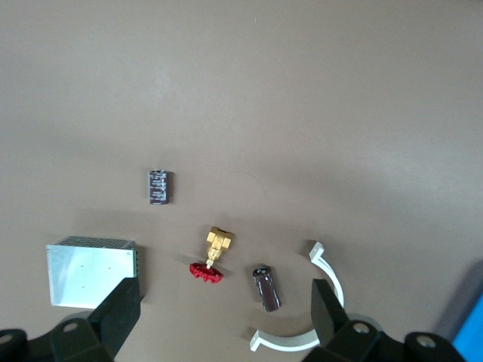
The sideways correction needed to align the end effector with the dark brown capacitor near x=262, y=274 is 3.7 centimetres to the right.
For the fingertips to be even with the dark brown capacitor near x=262, y=274, the arm must advance 26.2 centimetres.
Measured left/right from the fingertips, the brass valve sits 2.6 centimetres to the left.
